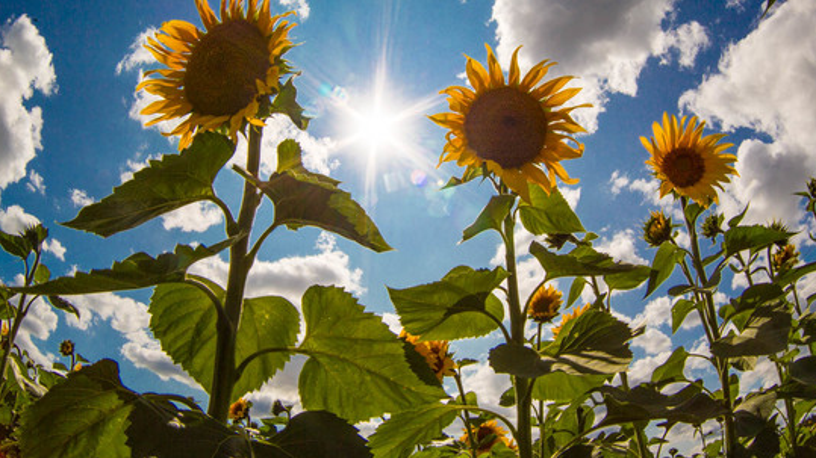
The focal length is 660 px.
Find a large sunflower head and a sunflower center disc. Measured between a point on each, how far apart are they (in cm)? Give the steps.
Large sunflower head: at (218, 64), depth ~ 76.5 cm
Sunflower center disc: at (226, 68), depth ~ 75.0 cm
Difference in the image plane ~ 1.5 cm
Depth difference = 76.5 - 75.0 = 1.5 cm
Distance = sqrt(difference in the image plane**2 + depth difference**2) = sqrt(1.5**2 + 1.5**2) = 2.1 cm
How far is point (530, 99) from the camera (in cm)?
92.5
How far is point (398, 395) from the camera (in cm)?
52.3
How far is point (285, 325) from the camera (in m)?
0.583
